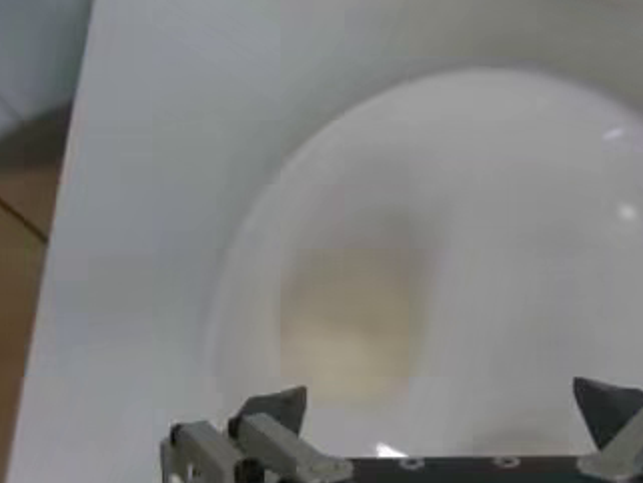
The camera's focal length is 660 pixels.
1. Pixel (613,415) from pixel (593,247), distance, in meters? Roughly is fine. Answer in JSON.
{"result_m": 0.20}
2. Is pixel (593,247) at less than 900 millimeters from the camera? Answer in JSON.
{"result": true}
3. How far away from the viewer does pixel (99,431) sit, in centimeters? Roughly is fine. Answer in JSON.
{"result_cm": 37}
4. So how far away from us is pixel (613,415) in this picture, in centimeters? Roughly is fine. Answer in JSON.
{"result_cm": 18}
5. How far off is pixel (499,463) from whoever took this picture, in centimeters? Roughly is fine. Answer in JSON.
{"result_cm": 16}
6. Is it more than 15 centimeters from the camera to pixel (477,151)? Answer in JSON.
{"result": true}
